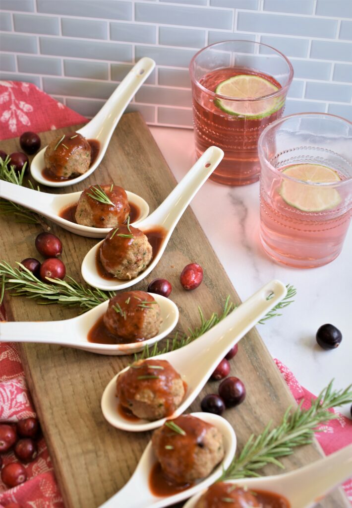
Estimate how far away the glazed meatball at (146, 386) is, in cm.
62.4
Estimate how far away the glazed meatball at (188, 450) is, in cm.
59.9
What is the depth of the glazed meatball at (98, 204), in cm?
73.6
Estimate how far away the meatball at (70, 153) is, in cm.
77.9
